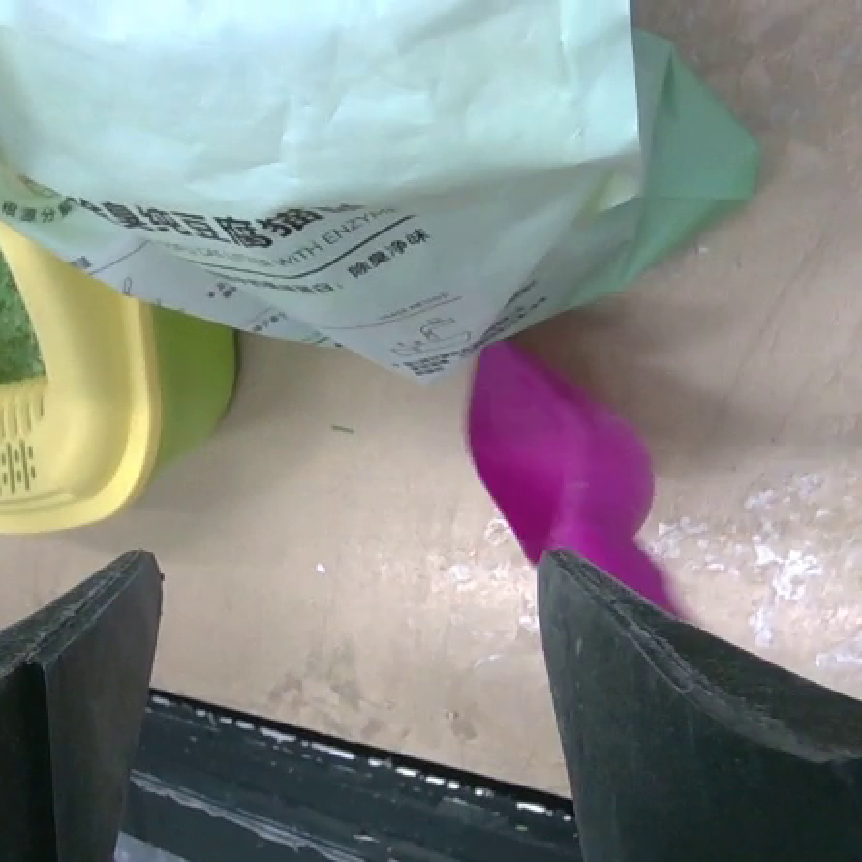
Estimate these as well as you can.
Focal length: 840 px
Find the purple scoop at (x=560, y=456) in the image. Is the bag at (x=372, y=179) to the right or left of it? Left
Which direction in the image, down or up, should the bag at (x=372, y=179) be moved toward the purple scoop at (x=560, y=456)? Down
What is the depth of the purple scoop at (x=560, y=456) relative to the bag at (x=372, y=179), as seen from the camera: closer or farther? Farther
